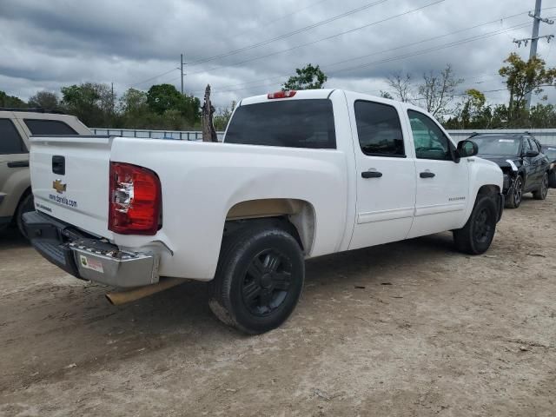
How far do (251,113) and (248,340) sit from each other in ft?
7.68

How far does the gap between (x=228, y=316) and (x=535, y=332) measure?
249 cm

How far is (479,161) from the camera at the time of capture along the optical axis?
595 cm

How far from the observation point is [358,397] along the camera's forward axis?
107 inches

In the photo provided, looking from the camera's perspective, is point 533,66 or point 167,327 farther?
point 533,66

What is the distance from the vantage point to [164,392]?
8.93ft

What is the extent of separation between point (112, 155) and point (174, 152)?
0.36m

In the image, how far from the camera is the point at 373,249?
20.6ft

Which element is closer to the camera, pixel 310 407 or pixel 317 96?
pixel 310 407

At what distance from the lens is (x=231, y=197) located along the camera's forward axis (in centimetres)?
302

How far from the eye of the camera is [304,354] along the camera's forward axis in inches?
126

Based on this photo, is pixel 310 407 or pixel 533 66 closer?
pixel 310 407

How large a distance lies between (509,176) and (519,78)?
24.8m

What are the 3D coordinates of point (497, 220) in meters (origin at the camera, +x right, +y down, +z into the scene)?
(3.08, 0.16, 6.36)

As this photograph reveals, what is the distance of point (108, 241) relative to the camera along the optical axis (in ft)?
9.70

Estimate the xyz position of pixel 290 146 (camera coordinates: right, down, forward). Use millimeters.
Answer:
(116, -573, 4172)

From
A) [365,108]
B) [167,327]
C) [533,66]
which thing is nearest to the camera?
[167,327]

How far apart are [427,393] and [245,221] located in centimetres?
171

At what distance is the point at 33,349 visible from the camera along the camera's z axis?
3234mm

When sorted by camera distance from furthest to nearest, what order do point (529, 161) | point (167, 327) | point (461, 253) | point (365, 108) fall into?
point (529, 161)
point (461, 253)
point (365, 108)
point (167, 327)

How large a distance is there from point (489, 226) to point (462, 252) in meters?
0.54

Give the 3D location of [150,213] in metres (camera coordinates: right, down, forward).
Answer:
(-0.76, 0.03, 2.72)

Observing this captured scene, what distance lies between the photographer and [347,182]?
153 inches
